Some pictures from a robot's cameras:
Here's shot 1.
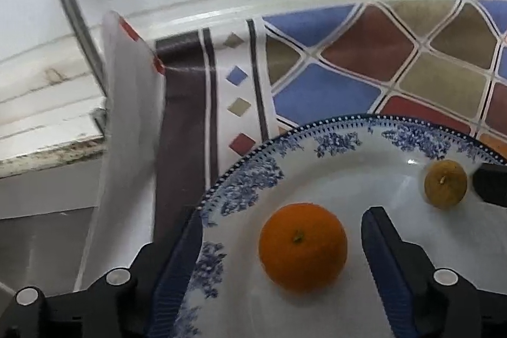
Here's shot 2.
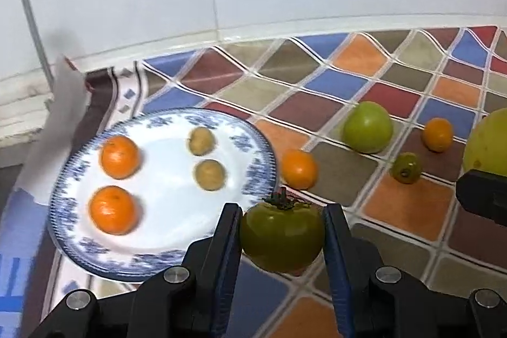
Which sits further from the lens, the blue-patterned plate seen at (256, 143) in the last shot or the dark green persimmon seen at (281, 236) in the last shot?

blue-patterned plate

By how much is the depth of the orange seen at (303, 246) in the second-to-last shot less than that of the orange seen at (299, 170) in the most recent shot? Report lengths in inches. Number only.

5.5

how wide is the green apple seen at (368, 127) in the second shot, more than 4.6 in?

No

